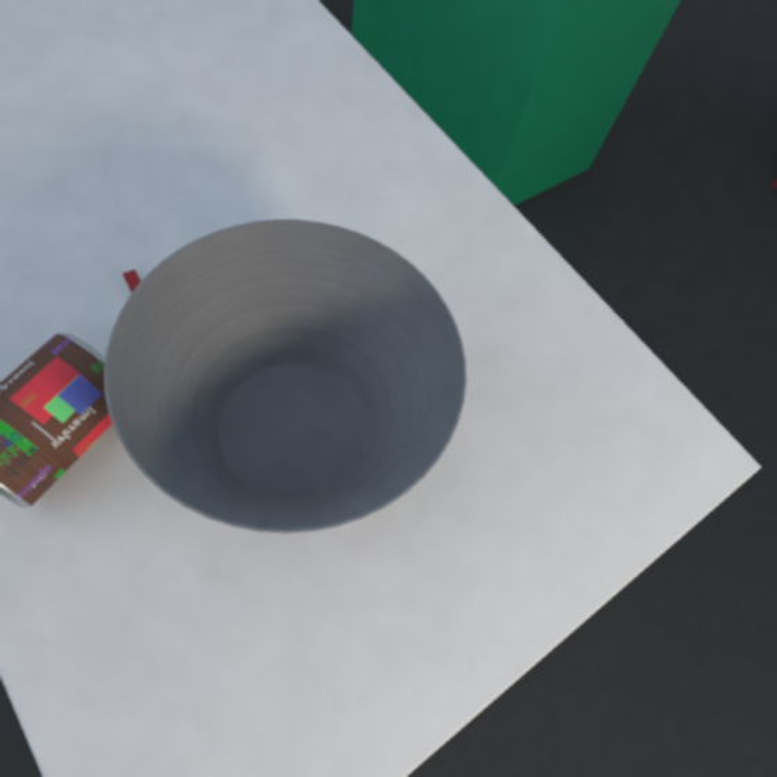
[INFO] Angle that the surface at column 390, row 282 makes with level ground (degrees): 69°
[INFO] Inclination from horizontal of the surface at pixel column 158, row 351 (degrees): 67°
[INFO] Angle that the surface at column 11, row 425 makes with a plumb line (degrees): 75°
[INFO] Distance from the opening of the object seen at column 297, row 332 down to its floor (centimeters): 11.8 cm
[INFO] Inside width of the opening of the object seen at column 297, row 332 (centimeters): 22.7 cm
